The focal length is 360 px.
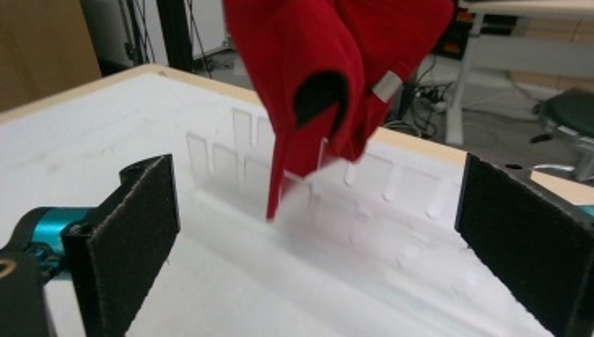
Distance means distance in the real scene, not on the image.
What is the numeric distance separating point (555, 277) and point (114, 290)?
0.086 m

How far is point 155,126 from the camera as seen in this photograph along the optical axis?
19.09 inches

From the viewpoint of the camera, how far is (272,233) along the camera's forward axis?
31.9 centimetres

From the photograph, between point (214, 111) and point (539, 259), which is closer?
point (539, 259)

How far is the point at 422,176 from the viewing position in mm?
286

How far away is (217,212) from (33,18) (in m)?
1.817

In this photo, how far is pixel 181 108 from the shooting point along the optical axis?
20.85 inches

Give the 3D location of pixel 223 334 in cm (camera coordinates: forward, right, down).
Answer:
(24.2, -5.0, 11.4)

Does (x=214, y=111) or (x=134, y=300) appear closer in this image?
(x=134, y=300)

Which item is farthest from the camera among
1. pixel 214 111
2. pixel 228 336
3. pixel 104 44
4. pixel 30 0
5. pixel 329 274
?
pixel 104 44

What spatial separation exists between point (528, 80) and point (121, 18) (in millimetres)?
2539

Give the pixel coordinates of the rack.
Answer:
(391, 186)

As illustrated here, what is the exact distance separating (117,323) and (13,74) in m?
2.014

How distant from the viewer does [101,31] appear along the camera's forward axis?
2131mm

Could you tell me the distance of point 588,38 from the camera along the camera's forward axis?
182.8 centimetres

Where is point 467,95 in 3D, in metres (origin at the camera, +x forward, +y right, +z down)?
(2.169, 1.028, -0.444)

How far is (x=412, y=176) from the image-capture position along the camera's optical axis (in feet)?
0.960

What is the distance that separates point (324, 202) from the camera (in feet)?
0.886

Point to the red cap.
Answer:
(318, 38)
